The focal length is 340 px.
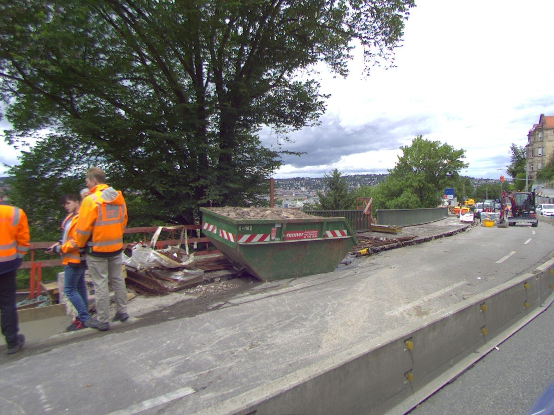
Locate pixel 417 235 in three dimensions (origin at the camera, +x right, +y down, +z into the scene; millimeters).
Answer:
(6368, 1220, 15253)

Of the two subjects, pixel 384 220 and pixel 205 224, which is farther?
pixel 384 220

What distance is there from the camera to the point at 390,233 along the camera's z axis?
15.8 meters

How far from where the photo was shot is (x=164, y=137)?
1069 cm

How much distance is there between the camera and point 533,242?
13159 millimetres

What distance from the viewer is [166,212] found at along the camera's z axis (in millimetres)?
11439

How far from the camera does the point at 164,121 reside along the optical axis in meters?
10.5

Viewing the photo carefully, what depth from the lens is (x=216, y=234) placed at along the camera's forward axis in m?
7.26

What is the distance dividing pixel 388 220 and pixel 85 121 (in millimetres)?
14789

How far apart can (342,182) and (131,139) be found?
109ft

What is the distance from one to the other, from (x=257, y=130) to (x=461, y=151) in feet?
99.9

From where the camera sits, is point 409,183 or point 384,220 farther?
point 409,183

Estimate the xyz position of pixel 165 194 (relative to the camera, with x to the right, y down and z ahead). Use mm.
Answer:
(-3392, -377, 10708)

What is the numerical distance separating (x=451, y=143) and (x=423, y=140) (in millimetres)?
2935

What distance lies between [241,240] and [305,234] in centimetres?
154

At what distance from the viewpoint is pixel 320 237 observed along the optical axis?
24.7 ft

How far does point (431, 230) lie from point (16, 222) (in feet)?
59.0

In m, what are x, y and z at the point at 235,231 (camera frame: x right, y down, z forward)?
(-0.78, 0.44, 6.52)

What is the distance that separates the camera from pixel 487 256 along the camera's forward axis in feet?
31.6

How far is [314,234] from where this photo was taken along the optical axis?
749 centimetres

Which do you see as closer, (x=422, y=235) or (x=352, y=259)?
(x=352, y=259)

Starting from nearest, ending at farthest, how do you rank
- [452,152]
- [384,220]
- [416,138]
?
[384,220] → [452,152] → [416,138]

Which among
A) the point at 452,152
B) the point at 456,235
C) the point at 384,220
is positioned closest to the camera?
the point at 456,235
